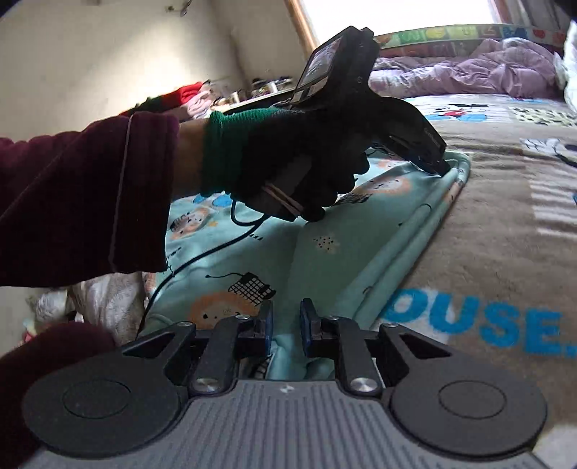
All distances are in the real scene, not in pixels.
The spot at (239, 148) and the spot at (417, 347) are eighteen centimetres apart.
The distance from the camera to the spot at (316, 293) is fifteen centimetres.
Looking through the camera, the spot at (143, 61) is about one hundred forty-seven centimetres away.
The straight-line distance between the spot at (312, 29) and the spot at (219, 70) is eighty-eight centimetres.
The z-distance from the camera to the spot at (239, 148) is twenty centimetres.
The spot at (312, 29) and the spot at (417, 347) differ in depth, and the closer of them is the spot at (417, 347).
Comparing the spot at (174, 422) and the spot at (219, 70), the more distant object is the spot at (219, 70).
